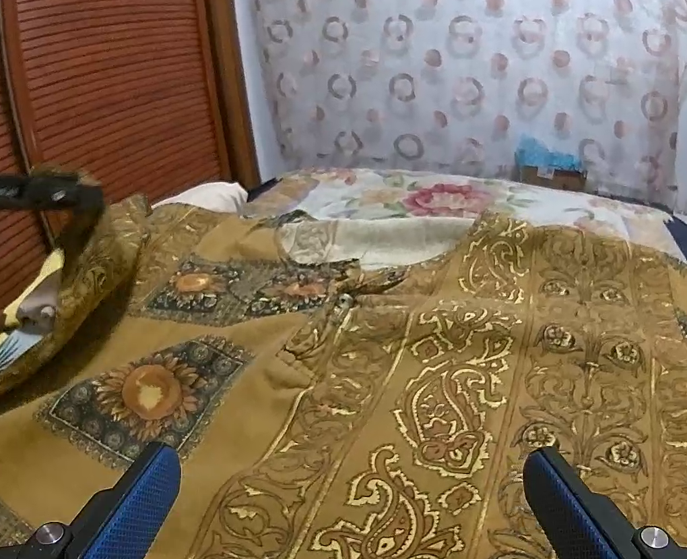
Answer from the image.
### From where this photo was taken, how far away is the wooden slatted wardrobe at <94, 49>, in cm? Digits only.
78.4

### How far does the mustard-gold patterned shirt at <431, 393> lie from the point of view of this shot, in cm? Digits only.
19.6

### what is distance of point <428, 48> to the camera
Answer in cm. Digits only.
177.4

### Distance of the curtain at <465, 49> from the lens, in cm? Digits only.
171.5

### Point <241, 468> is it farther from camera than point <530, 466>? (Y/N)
Y

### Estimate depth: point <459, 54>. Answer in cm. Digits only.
173.5

